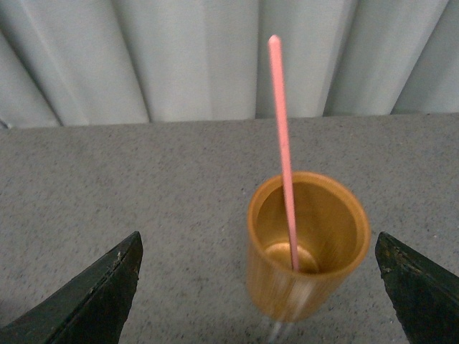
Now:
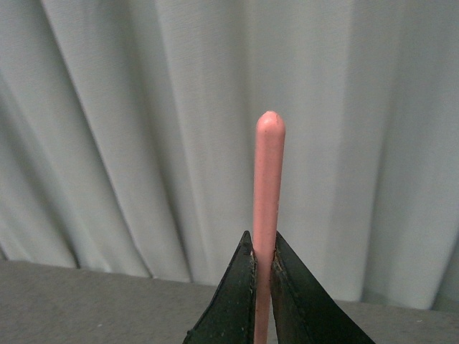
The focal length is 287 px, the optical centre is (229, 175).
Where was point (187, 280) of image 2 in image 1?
[55, 125]
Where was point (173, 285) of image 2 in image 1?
[36, 131]
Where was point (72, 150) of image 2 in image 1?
out of view
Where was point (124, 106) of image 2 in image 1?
out of view
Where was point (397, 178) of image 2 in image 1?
out of view
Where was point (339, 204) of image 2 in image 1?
out of view
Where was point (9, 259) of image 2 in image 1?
out of view
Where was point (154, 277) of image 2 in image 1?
[9, 127]
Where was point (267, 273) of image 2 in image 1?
on the gripper
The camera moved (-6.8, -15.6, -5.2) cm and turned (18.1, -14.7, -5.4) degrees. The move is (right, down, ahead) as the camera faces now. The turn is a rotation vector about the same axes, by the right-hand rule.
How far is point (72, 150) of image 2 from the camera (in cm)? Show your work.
In image 1: out of view, so can't triangulate
Depth by eye: about 42.9 cm
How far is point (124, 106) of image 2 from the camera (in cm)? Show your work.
In image 1: out of view, so can't triangulate
Depth by eye: about 36.6 cm
